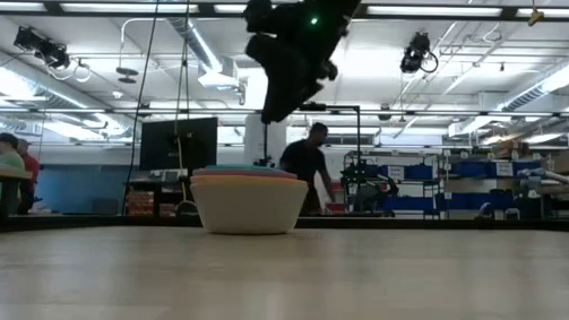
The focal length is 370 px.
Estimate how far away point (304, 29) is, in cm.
42.1
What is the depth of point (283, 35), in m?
0.429
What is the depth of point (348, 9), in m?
0.417
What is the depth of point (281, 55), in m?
0.368
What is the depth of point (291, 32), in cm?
43.4
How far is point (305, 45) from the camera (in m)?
0.425
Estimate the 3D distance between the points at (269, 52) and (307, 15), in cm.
8.2
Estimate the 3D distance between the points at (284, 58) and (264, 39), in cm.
3.0
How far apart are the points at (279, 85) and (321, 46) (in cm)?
6.6
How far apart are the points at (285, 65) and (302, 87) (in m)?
0.060
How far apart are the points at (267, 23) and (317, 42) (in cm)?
6.2
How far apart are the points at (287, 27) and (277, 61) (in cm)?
7.8
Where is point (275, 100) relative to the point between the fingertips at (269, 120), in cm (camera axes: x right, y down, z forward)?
1.2, -1.9, -4.0
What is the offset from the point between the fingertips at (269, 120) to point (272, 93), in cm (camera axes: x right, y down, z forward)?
0.8, -2.7, -4.0
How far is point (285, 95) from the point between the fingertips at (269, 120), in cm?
6.0
